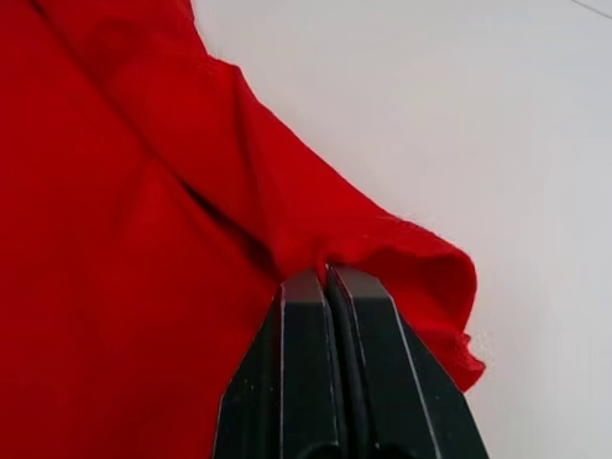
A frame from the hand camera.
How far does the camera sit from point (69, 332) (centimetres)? Approximately 13.8 cm.
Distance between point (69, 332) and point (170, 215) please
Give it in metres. Approximately 0.051 m.
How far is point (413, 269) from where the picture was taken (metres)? Approximately 0.116 m.
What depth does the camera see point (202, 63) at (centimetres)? Approximately 22.4 cm.
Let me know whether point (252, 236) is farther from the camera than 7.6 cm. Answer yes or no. Yes.
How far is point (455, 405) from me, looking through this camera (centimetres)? Approximately 6.1 cm.
